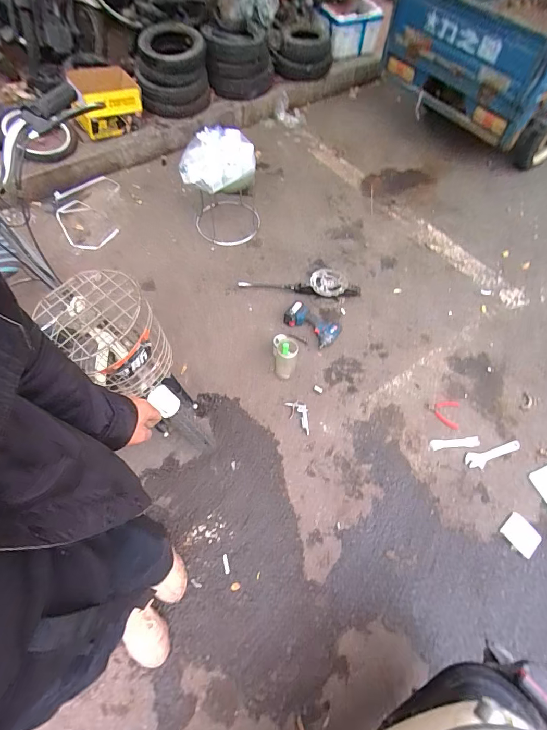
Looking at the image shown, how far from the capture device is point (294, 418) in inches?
58.92

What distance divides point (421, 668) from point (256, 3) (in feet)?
10.08

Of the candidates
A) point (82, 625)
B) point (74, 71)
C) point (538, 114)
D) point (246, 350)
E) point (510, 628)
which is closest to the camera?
point (82, 625)

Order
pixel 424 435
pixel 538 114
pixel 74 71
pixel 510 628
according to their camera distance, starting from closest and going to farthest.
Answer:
pixel 510 628
pixel 424 435
pixel 538 114
pixel 74 71

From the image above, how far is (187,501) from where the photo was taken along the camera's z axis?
4.355 feet

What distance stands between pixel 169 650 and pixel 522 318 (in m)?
1.98

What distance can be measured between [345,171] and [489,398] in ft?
5.12

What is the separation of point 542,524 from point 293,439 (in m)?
0.92

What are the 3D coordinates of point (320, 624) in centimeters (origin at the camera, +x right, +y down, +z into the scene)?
(14.7, 80.9, 115.9)

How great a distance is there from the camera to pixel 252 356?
162.5 cm

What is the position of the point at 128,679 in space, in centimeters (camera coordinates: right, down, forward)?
(-42.0, 90.8, 107.4)

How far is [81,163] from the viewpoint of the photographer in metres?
2.04

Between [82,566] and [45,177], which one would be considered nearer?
[82,566]

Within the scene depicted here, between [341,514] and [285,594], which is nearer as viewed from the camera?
[285,594]

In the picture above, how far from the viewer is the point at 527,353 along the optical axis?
1.68 m

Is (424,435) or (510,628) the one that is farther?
(424,435)

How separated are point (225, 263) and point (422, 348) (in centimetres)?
105.2

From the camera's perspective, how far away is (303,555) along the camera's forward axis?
126.2 centimetres

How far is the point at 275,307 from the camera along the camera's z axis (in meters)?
1.75

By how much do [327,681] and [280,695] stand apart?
14.2cm

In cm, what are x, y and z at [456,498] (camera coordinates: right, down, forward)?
(66.6, 48.5, 135.3)

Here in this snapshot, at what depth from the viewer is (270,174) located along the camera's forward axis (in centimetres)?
228.2

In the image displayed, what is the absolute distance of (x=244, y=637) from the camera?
113.9cm
